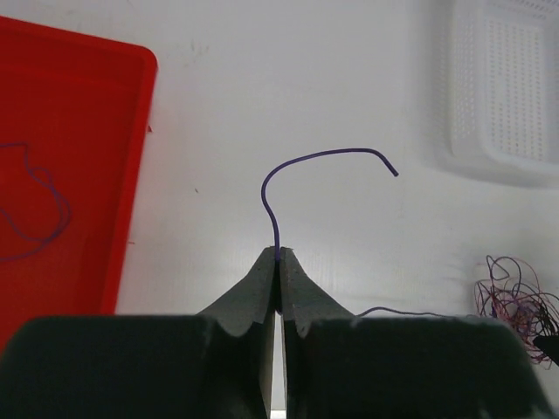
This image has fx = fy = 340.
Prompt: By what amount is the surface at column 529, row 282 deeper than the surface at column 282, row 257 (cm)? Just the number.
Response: 38.9

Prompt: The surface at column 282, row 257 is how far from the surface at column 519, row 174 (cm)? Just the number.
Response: 58.7

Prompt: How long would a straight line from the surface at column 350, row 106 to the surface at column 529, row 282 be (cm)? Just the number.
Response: 39.8

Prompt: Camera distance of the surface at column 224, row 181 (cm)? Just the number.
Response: 46.2

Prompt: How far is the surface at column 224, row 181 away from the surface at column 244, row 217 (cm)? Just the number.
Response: 5.8

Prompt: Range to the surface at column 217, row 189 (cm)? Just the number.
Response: 45.8

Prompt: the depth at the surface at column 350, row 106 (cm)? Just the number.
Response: 51.2

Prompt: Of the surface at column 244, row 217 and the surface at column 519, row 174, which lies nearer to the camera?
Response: surface at column 244, row 217

